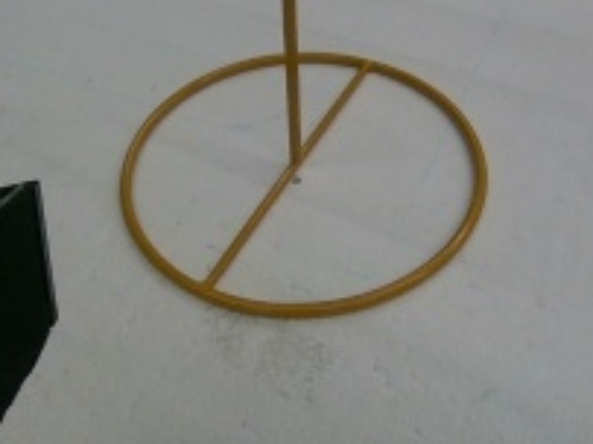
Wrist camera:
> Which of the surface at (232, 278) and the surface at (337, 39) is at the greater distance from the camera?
The surface at (337, 39)
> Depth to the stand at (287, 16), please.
22.1 centimetres
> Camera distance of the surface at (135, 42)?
35.3 centimetres
